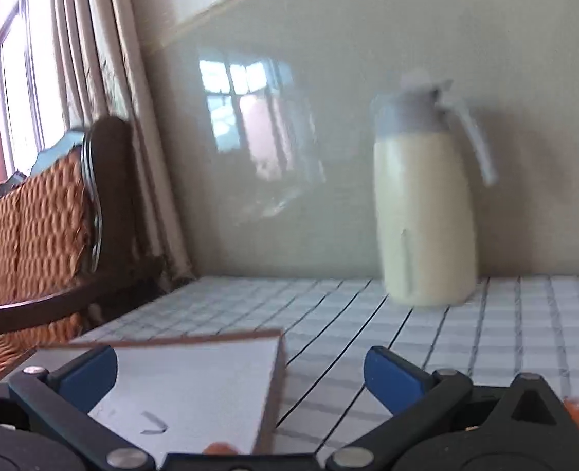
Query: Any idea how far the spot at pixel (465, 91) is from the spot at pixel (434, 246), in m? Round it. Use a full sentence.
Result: distance from the spot at pixel (465, 91) to the spot at pixel (434, 246) is roughly 0.25 meters
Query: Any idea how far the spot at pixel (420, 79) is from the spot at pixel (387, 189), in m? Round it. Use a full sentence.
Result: distance from the spot at pixel (420, 79) to the spot at pixel (387, 189) is roughly 0.21 meters
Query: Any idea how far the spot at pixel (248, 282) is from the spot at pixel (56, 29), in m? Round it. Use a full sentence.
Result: distance from the spot at pixel (248, 282) to the spot at pixel (56, 29) is roughly 0.88 meters
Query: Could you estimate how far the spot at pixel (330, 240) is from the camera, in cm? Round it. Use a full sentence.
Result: The estimated depth of the spot at pixel (330, 240) from the camera is 67 centimeters.
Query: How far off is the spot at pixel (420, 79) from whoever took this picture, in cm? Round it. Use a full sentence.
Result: The range from the camera to the spot at pixel (420, 79) is 53 centimeters.
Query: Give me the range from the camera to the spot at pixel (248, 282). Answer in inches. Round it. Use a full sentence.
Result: The depth of the spot at pixel (248, 282) is 28 inches.
